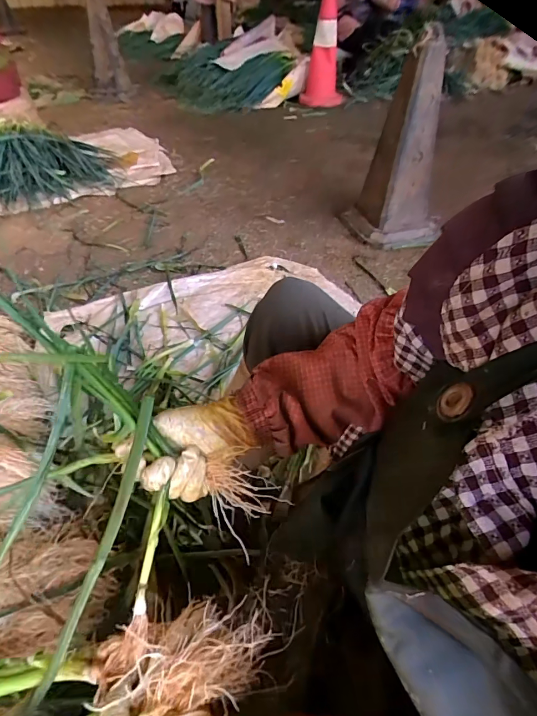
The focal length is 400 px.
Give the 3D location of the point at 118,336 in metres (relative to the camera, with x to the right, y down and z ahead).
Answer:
(-0.411, -0.059, 1.089)

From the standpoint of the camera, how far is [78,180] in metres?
1.768

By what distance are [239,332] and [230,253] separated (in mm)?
435

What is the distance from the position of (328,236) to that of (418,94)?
0.523m

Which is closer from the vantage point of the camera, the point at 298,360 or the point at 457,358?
the point at 457,358

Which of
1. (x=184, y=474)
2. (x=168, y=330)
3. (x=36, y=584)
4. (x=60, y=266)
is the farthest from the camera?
(x=60, y=266)

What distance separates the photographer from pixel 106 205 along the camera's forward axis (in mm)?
1709

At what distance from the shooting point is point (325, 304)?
574 millimetres

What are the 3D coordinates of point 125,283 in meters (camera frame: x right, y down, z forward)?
(-0.469, -0.243, 1.303)

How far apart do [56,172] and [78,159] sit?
0.196m

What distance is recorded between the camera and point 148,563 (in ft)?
1.227

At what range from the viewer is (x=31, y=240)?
4.805 feet

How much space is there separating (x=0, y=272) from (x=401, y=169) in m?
1.413

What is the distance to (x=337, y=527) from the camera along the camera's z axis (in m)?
0.443

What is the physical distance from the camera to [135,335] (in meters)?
1.100

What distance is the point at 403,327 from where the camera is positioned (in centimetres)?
29.7

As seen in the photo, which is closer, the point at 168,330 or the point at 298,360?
the point at 298,360

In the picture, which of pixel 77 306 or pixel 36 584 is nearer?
pixel 36 584

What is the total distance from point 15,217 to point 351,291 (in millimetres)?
1398

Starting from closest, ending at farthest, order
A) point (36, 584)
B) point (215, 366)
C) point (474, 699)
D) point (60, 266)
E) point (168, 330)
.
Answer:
point (474, 699)
point (36, 584)
point (215, 366)
point (168, 330)
point (60, 266)

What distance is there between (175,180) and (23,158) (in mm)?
638

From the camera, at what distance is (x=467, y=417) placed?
0.214 meters

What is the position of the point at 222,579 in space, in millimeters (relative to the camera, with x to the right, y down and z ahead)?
(-74, 360, 645)
